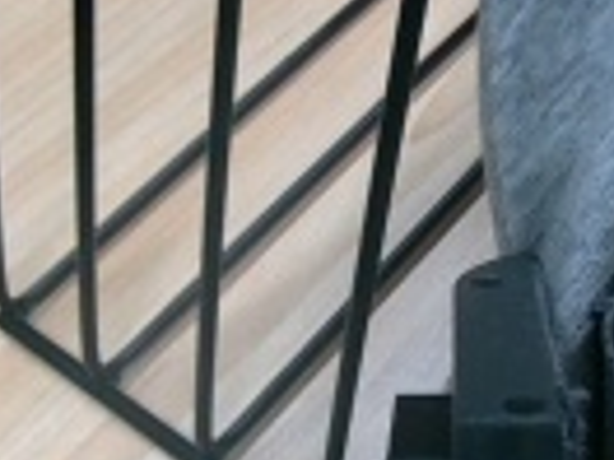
(1) Give me the depth of the spot at pixel (486, 425). Tell me briefly.
Solution: Roughly 82mm.
(2) Give me the depth of the spot at pixel (341, 225). Tell me briefly.
Solution: Roughly 236mm.
(3) Give me the depth of the spot at pixel (541, 183). Tell me briefly.
Solution: Roughly 119mm.
